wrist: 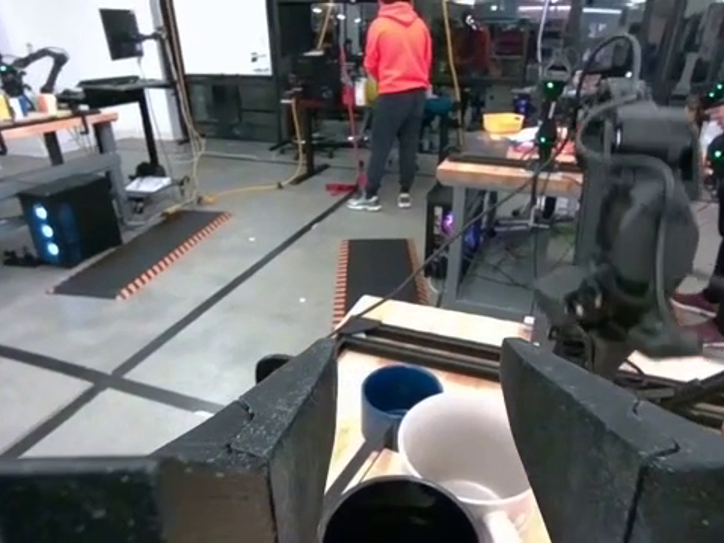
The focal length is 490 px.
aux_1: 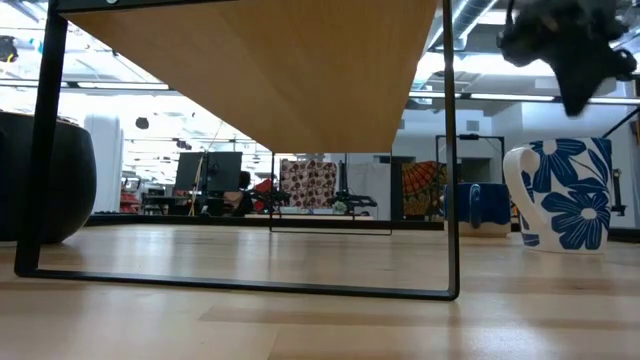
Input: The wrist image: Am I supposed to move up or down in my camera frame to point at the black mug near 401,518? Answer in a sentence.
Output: It has to go down to point at the black mug near 401,518.
